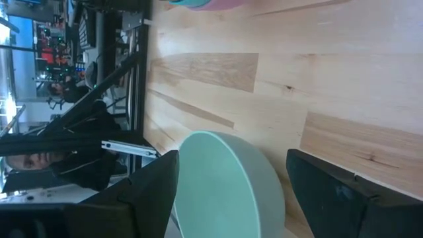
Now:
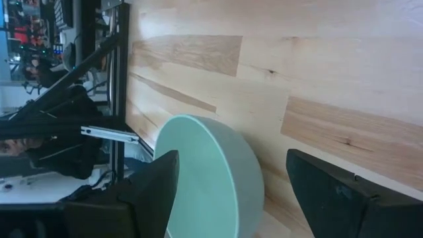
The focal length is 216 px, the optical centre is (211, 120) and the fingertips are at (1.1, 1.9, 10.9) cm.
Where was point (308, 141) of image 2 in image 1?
[329, 156]
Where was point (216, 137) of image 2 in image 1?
[235, 152]
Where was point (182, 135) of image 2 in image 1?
[202, 150]
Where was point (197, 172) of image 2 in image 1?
[216, 188]
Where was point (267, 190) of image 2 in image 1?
[288, 206]
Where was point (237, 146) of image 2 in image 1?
[257, 162]
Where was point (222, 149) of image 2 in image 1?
[241, 163]
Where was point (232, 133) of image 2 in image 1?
[252, 148]
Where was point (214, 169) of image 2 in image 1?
[233, 184]
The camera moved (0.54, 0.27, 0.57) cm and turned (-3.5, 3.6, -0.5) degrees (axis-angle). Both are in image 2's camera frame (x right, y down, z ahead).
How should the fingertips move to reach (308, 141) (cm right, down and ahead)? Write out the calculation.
In image 1: (329, 156)
Lens distortion: small
With the camera's turn undone = (329, 156) rotated by (3.5, -3.6, 0.5) degrees = (311, 143)
Parallax in x = 311 - 308 = 3 px, too small to triangulate
Depth by eye ~ 18.7 cm
Right of the camera = (x - centre x) * depth / focal length = (308 - 211) * 18.7 / 216 = 8.4 cm
Down from the camera = (y - centre y) * depth / focal length = (141 - 120) * 18.7 / 216 = 1.8 cm
Offset = (right, down, depth) - fingertips = (8.4, 1.8, 18.7) - (1.1, 1.9, 10.9) = (7.3, -0.1, 7.8) cm
Would closing now pinch that exact spot? no
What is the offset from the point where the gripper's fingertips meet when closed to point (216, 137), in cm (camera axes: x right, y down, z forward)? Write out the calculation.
In image 1: (235, 152)
Lens distortion: small
With the camera's turn undone = (235, 152) rotated by (3.5, -3.6, 0.5) degrees = (221, 139)
Parallax in x = 221 - 216 = 5 px, too small to triangulate
Depth by eye ~ 17.3 cm
Right of the camera = (x - centre x) * depth / focal length = (216 - 211) * 17.3 / 216 = 0.4 cm
Down from the camera = (y - centre y) * depth / focal length = (137 - 120) * 17.3 / 216 = 1.4 cm
Offset = (right, down, depth) - fingertips = (0.4, 1.4, 17.3) - (1.1, 1.9, 10.9) = (-0.7, -0.5, 6.4) cm
Would closing now pinch that exact spot? no
